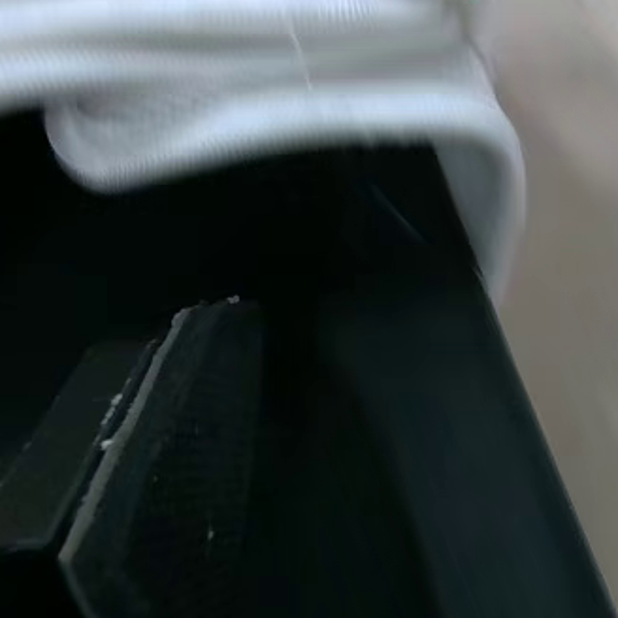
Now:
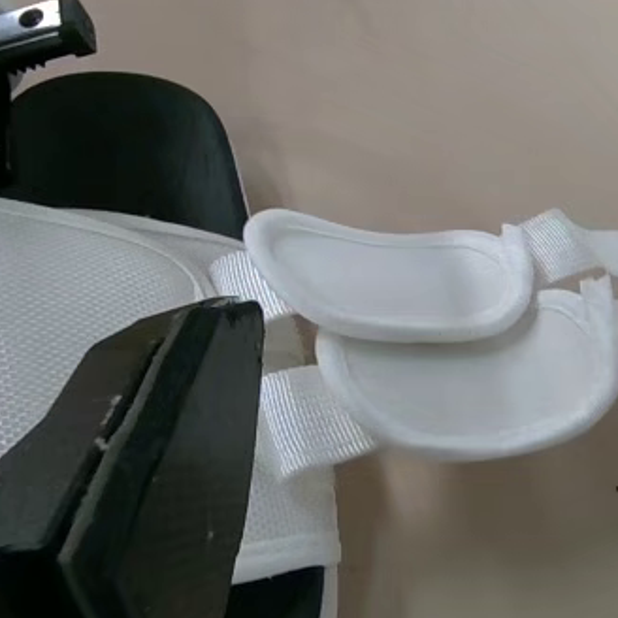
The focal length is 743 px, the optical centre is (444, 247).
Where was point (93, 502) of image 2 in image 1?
on the gripper
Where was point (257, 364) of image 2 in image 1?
on the gripper
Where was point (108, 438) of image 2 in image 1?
on the gripper
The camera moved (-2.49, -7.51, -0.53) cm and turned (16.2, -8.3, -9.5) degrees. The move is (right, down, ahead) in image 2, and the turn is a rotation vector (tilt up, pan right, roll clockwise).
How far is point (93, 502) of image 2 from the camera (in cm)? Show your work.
In image 1: it moves with the camera, so can't triangulate
Estimated depth ≈ 5.7 cm
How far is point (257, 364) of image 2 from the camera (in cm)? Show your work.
In image 1: it moves with the camera, so can't triangulate
Estimated depth ≈ 9.6 cm
